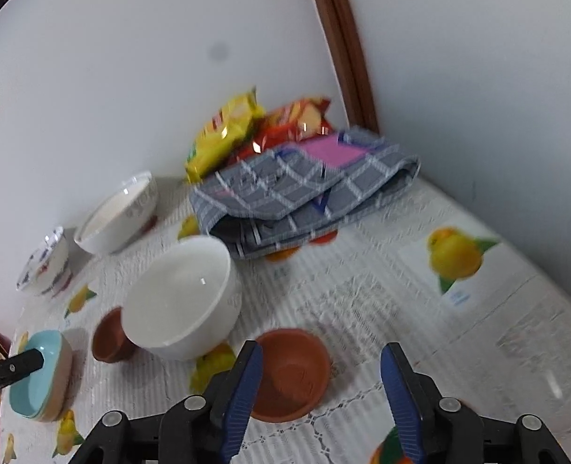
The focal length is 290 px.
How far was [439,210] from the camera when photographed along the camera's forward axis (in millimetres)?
283

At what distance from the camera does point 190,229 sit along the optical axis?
0.411 meters

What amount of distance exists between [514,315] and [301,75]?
58.7 centimetres

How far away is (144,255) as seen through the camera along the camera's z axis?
41.5 cm

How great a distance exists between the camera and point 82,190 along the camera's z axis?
0.534 m

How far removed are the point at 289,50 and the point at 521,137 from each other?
0.469 meters

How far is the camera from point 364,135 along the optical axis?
0.379 m

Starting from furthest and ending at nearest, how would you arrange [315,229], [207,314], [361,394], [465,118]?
[465,118]
[315,229]
[207,314]
[361,394]

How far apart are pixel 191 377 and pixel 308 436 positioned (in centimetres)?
12.3

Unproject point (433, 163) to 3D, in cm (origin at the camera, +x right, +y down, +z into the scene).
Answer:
(26.5, -13.5, 47.2)

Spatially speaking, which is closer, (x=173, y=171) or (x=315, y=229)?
(x=315, y=229)

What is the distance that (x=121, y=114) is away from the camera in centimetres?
49.4

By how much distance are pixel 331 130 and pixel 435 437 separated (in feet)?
1.383

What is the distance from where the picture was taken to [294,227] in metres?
0.307

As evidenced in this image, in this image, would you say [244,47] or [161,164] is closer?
[244,47]

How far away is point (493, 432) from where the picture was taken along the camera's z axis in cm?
5.0

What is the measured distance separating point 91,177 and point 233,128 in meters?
0.353

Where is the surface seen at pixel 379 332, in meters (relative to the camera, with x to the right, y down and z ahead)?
(0.072, 0.077, 0.206)

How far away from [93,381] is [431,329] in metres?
0.376

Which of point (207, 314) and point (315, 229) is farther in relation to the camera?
point (315, 229)

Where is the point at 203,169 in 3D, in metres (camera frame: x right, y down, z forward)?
(-0.146, -0.114, 0.494)

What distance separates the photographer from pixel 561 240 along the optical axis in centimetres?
24.0

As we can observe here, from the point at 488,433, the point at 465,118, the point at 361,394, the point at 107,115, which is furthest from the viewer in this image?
the point at 107,115
